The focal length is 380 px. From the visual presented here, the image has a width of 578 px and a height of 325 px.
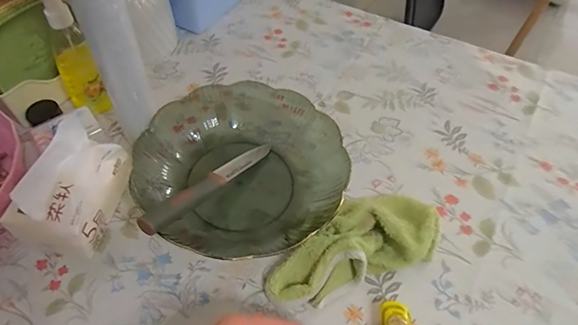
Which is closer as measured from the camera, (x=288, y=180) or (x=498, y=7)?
(x=288, y=180)

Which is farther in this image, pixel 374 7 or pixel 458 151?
pixel 374 7

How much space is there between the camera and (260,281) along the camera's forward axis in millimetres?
396

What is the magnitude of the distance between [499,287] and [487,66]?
13.99 inches

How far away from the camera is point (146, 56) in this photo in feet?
1.883

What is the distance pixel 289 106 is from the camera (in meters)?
0.506

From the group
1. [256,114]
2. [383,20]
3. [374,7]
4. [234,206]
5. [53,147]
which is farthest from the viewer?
[374,7]

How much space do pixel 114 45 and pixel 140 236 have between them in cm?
21.1

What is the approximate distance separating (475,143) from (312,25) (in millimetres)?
324

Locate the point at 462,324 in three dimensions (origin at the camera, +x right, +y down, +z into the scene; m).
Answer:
(0.164, 0.158, 0.393)

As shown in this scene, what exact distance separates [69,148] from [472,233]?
451mm

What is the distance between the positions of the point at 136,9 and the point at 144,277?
37.0 centimetres

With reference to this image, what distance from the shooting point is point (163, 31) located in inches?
22.96

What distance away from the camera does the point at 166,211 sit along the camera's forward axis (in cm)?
35.8

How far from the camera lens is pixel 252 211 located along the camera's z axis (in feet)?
1.465

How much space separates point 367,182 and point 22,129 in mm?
474

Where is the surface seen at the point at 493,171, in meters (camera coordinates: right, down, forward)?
(0.247, 0.012, 0.512)

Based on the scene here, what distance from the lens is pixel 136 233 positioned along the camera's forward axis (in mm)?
412

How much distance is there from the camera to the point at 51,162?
13.80 inches

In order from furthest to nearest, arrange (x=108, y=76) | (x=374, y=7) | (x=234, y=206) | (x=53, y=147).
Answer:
(x=374, y=7) → (x=234, y=206) → (x=108, y=76) → (x=53, y=147)

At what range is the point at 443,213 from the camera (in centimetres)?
46.6

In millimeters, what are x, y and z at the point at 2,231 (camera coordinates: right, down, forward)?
(-341, 82, 401)
